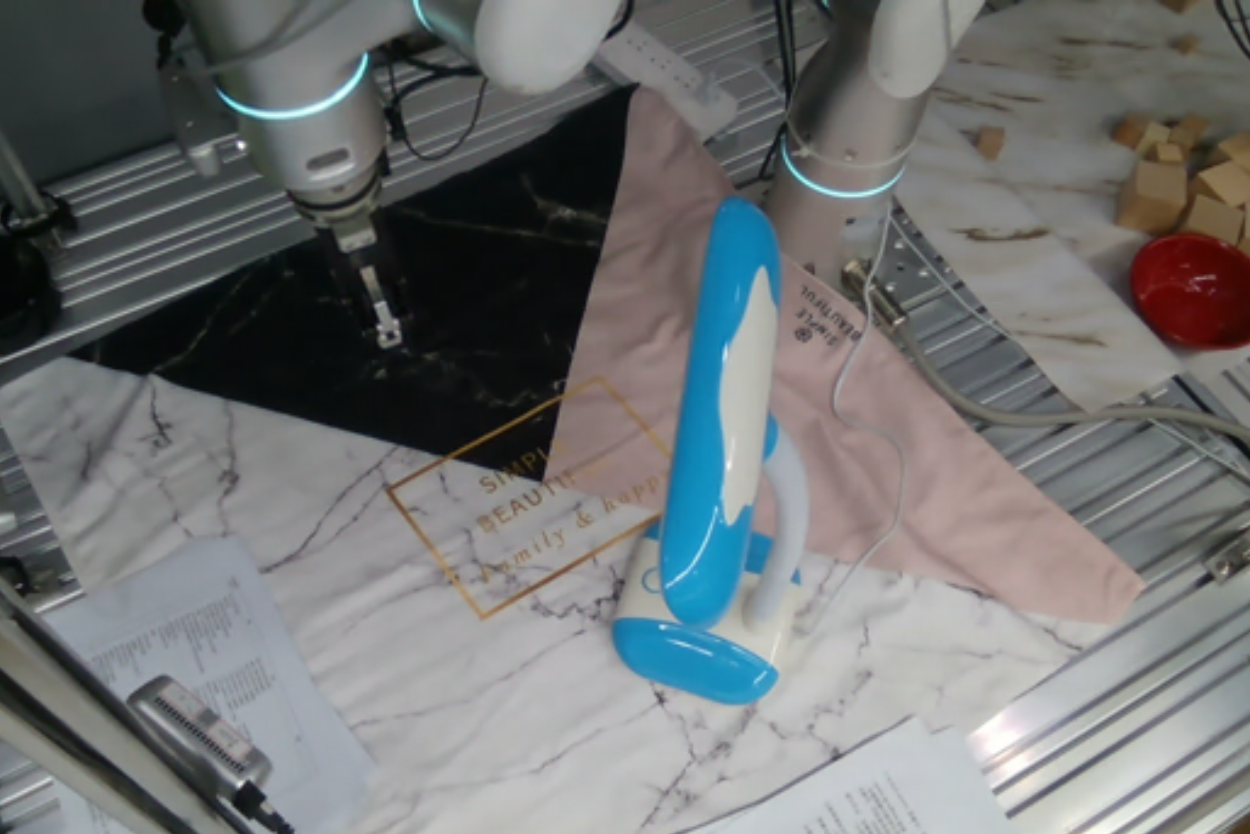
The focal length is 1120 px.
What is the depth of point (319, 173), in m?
0.752
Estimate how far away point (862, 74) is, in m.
0.980
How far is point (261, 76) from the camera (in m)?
0.672
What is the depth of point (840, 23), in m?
0.963
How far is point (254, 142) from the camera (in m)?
0.733
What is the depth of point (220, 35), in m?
0.648
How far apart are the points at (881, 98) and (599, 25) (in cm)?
42.7
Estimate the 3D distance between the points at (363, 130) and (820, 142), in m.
0.495
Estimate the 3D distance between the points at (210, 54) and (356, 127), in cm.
10.4
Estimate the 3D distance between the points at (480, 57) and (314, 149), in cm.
14.7
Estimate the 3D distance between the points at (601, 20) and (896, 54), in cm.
38.7
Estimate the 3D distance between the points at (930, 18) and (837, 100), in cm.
12.1
